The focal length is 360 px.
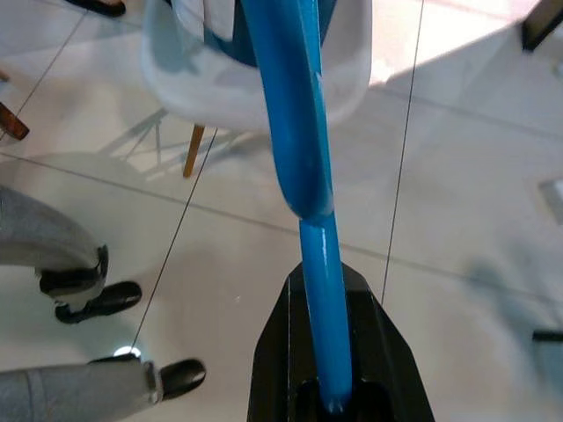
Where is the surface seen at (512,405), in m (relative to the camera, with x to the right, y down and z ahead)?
(0.552, 0.476, 0.851)

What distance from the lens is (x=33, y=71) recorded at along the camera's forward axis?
105.6 cm

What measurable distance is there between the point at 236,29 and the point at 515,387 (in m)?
0.999

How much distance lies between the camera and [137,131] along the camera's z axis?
3.295 feet

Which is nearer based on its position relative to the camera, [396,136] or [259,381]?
[259,381]

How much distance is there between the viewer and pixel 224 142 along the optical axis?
1.027 m

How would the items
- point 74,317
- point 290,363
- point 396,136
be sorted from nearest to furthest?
point 290,363 < point 74,317 < point 396,136

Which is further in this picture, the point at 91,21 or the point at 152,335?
the point at 91,21

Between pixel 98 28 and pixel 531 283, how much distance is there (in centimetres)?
146.4

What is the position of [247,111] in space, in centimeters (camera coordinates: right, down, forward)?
(-6.2, -17.7, 66.3)

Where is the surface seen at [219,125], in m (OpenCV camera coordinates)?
(-0.112, -0.147, 0.647)

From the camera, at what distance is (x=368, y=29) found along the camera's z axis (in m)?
0.709

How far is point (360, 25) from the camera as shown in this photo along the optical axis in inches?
28.03

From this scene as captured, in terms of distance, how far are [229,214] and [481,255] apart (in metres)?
0.687

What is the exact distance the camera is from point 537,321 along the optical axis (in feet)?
2.972

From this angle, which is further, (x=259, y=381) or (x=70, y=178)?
(x=70, y=178)

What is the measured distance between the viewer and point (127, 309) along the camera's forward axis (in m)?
0.845

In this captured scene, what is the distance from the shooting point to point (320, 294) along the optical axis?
6.3cm

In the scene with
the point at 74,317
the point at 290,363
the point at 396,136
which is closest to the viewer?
the point at 290,363

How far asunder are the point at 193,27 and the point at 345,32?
1.120 ft

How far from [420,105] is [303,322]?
1182 millimetres

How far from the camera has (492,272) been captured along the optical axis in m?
0.940
